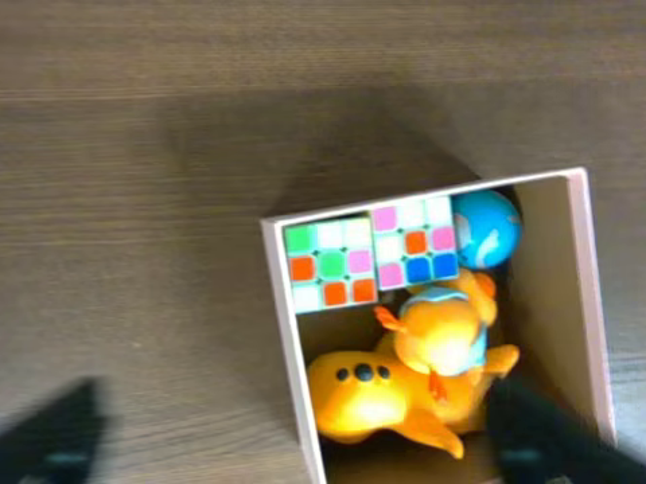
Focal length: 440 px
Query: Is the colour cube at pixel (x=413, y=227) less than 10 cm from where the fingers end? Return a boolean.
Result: false
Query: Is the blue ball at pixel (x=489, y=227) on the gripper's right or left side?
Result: Going by the photo, right.
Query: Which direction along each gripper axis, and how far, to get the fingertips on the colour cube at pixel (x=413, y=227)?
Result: It's 7.7 cm to the right, 4.6 cm down and 19.2 cm forward.
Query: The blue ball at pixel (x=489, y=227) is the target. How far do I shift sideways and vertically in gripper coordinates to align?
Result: To center the blue ball at pixel (x=489, y=227) on the tool axis, the gripper moves 12.9 cm to the right and 4.8 cm down.
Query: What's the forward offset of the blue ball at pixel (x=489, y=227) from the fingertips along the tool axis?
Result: It's 19.7 cm.
